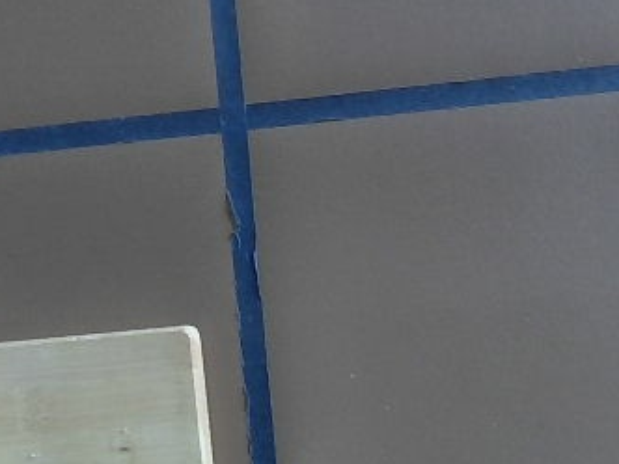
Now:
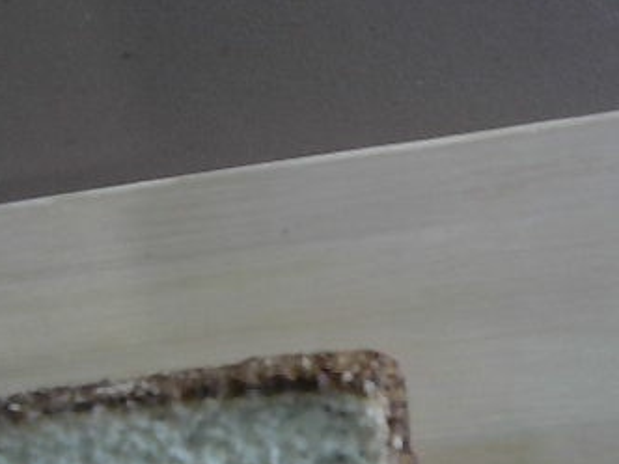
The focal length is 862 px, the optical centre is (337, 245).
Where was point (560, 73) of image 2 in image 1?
out of view
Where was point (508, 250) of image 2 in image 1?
out of view
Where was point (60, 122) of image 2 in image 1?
out of view
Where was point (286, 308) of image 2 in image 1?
out of view
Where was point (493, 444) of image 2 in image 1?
out of view
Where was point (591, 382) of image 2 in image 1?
out of view
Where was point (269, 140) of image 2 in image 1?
out of view
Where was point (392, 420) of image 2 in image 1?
out of view
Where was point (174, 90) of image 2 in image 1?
out of view
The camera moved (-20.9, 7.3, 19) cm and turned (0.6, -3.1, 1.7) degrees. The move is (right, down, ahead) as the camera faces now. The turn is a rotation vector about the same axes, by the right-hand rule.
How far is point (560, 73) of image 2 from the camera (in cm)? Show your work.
Match in image 1: out of view, so can't triangulate
Depth ≈ 16.8 cm
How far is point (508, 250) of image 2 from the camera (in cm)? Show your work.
Match in image 1: out of view, so can't triangulate
Depth ≈ 15.5 cm
